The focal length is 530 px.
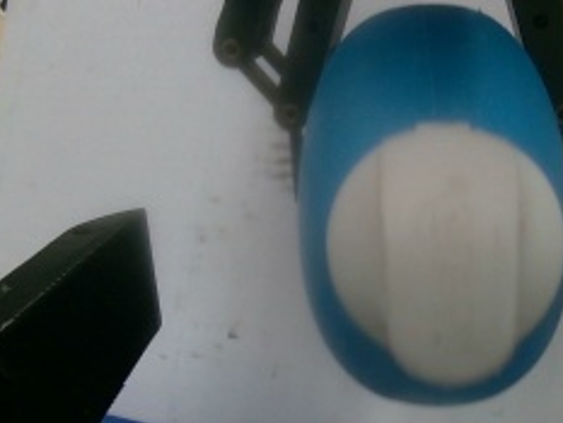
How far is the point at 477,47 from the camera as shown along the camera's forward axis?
9.8 centimetres

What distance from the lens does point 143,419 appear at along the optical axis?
41.1cm

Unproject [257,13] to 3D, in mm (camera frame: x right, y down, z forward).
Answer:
(-6, -50, 134)

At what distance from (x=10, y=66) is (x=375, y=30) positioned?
0.449 m

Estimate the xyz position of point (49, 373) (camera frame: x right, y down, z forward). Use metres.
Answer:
(-0.030, 0.021, 0.073)

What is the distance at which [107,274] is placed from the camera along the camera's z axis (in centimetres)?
8.5

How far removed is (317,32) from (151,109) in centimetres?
32.6

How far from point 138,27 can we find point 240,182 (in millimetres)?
157

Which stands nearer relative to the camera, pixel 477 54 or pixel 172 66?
pixel 477 54

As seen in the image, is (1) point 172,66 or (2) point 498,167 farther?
(1) point 172,66

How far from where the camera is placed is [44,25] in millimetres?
469

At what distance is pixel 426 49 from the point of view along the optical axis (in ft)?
0.320

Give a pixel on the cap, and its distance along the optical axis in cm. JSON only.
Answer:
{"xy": [450, 252], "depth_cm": 7.1}

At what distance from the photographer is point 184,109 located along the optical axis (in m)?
0.427

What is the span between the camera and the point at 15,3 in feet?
1.570

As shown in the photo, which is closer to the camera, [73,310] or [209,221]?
[73,310]

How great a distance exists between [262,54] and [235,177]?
0.269 m

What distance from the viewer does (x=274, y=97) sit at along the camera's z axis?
146 mm
